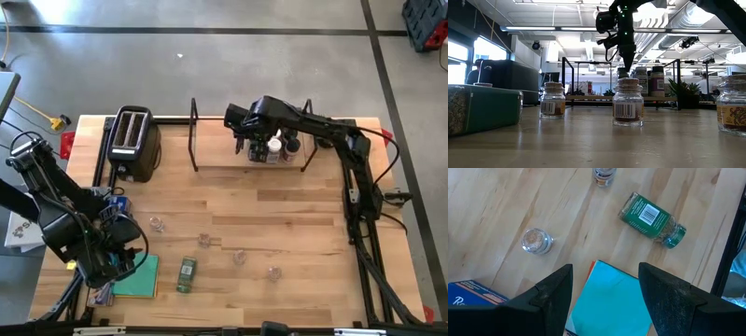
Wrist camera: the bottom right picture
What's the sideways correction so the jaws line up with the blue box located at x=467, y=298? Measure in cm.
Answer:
18.4 cm to the left.
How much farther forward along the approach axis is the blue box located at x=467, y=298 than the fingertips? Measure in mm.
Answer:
110 mm.
